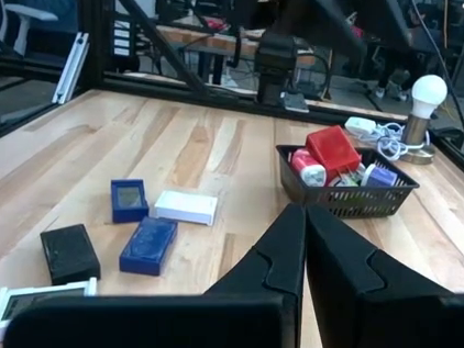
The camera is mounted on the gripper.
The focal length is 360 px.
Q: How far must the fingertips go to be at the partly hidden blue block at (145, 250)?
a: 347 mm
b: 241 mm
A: b
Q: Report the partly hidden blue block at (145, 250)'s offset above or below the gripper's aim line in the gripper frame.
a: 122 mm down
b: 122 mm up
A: a
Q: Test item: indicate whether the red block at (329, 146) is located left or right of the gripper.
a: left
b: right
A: b
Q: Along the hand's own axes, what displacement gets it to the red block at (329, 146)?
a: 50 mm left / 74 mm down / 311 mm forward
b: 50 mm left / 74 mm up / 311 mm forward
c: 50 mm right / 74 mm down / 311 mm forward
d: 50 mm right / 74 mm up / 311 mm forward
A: c
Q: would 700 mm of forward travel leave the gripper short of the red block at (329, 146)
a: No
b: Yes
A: a
